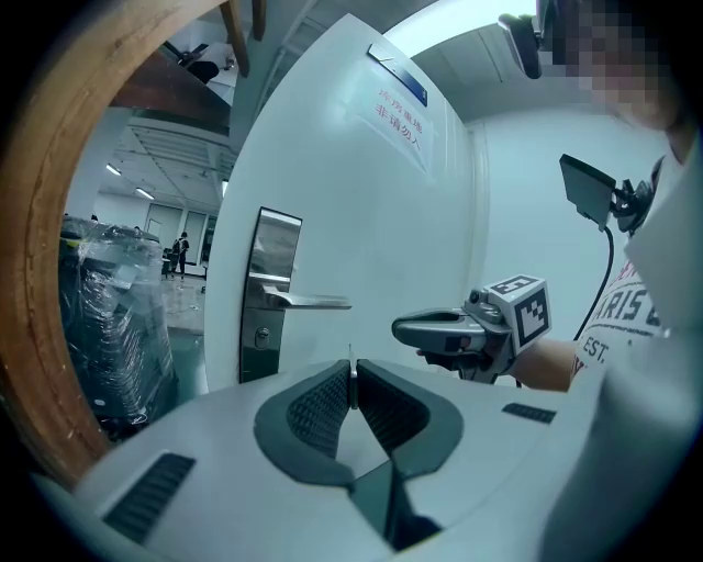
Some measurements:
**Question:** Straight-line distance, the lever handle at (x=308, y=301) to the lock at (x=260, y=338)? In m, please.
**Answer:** ~0.119 m.

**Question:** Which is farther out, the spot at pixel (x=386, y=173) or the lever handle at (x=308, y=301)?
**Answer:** The spot at pixel (x=386, y=173).

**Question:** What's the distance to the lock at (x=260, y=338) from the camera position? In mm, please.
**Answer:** ~251 mm.

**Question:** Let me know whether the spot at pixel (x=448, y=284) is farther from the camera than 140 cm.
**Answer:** Nope.

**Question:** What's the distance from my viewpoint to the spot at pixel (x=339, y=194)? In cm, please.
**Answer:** ~30.1 cm.

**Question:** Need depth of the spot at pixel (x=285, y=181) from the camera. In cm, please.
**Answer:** ~24.2 cm.

